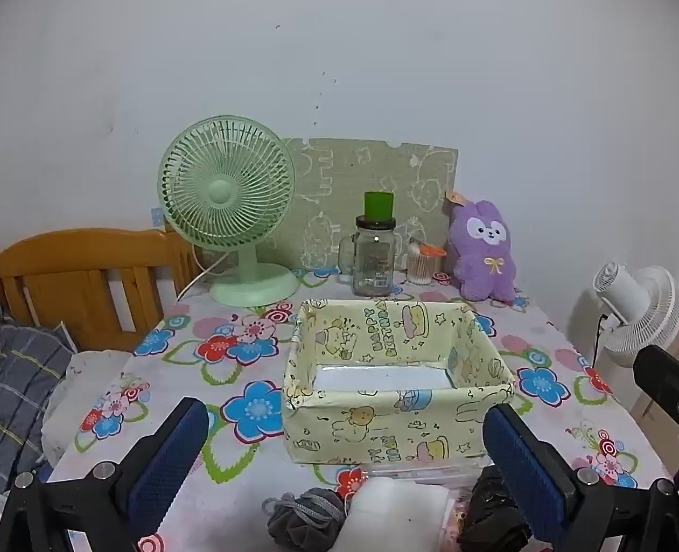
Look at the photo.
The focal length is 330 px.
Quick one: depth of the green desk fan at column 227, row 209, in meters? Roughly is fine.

0.46

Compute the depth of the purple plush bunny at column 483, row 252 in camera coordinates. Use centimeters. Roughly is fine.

60

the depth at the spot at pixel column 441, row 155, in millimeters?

656

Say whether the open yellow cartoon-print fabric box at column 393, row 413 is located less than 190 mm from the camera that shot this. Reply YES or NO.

NO

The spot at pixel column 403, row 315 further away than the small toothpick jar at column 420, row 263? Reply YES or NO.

NO

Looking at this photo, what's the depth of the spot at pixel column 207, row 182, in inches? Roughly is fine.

17

